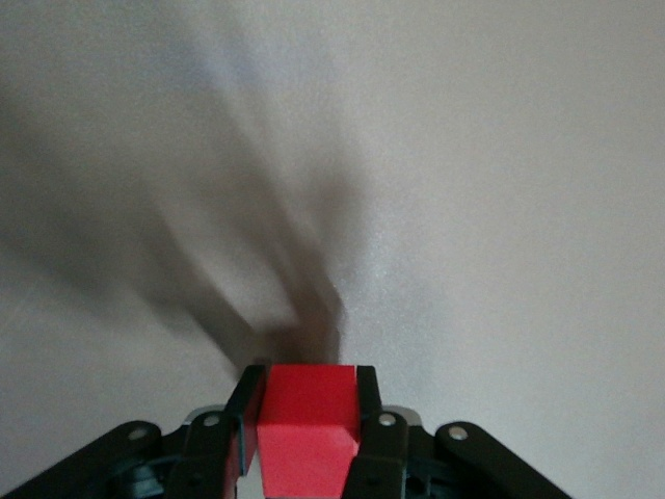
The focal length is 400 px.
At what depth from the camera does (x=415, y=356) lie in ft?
0.62

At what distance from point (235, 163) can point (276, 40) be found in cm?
4.1

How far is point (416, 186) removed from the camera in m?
0.15

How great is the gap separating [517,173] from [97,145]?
0.498 feet

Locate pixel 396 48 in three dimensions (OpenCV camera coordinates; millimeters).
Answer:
(20, -68, 132)

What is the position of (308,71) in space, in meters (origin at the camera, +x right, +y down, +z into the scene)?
(-0.009, -0.059, 0.130)

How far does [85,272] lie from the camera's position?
145 mm

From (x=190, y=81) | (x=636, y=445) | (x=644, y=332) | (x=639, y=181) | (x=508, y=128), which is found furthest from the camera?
(x=636, y=445)

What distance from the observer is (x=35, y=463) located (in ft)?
0.57

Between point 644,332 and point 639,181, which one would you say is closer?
point 639,181

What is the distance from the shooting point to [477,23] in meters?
0.13

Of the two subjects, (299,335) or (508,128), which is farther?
(299,335)

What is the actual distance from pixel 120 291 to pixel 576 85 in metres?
0.19

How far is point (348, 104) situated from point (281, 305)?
82 mm

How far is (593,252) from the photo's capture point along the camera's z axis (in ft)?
0.60

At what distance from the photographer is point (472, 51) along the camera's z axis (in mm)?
137

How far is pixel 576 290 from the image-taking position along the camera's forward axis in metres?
0.19
